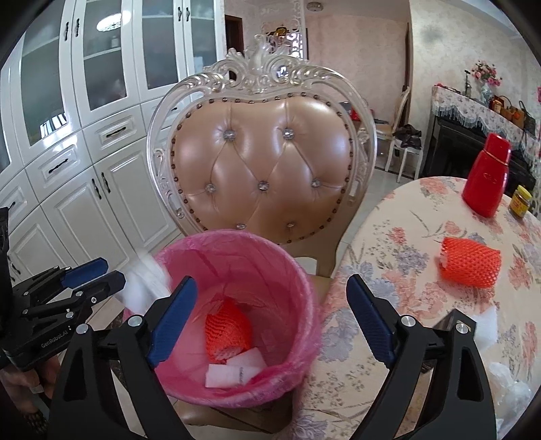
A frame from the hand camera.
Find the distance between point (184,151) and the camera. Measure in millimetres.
418 mm.
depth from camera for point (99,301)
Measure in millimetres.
117 mm.
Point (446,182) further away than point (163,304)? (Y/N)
Y.
